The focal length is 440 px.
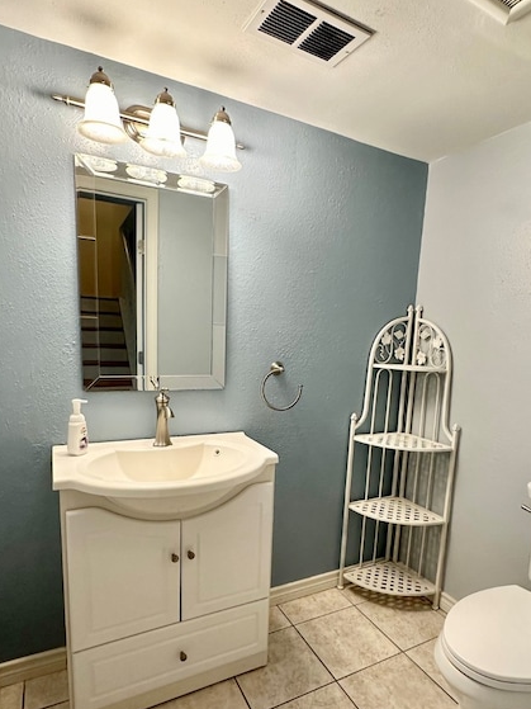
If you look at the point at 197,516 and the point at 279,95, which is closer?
the point at 197,516

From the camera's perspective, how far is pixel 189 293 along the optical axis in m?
1.74

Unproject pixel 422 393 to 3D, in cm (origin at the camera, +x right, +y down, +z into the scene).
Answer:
(78, 20, 212)

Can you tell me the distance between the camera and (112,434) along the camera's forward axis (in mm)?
1650

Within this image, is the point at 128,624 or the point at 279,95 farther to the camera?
the point at 279,95

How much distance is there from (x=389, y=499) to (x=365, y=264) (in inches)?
46.3

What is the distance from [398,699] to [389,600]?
0.59 m

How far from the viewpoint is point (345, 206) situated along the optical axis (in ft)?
6.54

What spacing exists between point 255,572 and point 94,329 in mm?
1033

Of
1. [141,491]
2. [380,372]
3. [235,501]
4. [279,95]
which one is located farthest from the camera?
[380,372]

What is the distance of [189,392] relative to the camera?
1761mm

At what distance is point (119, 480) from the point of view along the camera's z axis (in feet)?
4.52

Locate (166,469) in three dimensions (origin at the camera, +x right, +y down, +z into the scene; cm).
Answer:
(-36, 43, 160)

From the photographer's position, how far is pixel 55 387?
5.11 feet

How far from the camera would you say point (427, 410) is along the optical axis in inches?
82.1

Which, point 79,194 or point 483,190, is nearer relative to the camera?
point 79,194

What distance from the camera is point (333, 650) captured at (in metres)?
1.66

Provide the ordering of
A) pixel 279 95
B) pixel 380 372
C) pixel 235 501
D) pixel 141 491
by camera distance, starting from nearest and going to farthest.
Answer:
pixel 141 491 → pixel 235 501 → pixel 279 95 → pixel 380 372

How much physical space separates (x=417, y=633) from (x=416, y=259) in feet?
5.68

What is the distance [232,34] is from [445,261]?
1.22 meters

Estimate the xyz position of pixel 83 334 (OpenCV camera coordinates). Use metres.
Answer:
(-0.62, -0.06, 1.59)

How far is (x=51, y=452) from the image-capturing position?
5.10 ft

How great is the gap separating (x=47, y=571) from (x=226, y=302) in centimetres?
119
